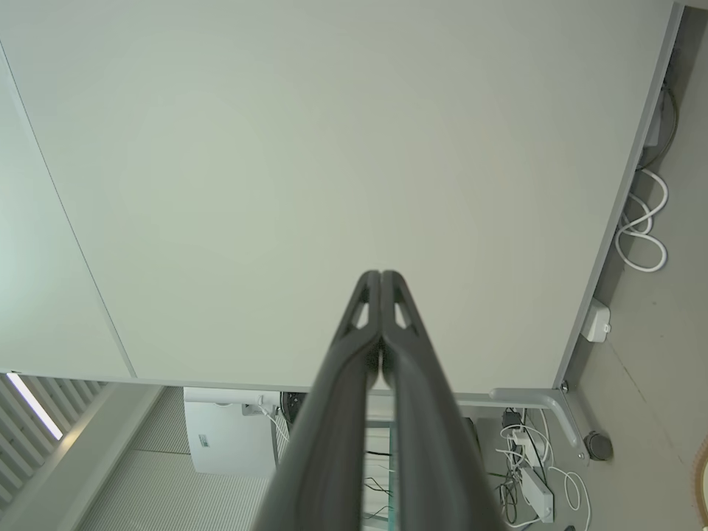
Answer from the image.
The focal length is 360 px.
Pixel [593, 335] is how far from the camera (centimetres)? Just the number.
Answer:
84
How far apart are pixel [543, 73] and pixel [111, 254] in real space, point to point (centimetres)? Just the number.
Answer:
95
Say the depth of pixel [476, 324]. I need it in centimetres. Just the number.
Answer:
86
